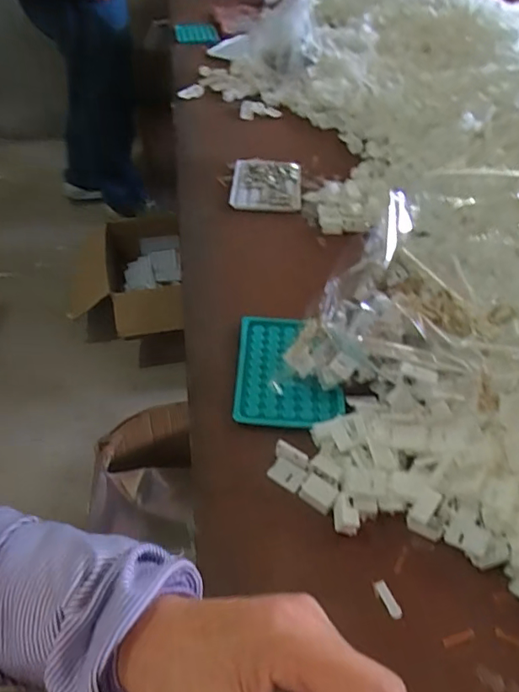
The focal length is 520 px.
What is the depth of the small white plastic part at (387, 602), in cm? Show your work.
Edges: (376, 581), (399, 619)
True size ~ 2.9 cm
Apparent size = sqrt((399 - 376)**2 + (619 - 581)**2) = 44 px
Depth = focal length * true size / apparent size = 520 * 2.9 / 44 = 34.3 cm
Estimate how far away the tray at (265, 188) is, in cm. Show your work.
Edges: (230, 186), (301, 186)
True size ~ 10.0 cm
Apparent size = 301 - 230 = 71 px
Depth = focal length * true size / apparent size = 520 * 10.0 / 71 = 73.2 cm
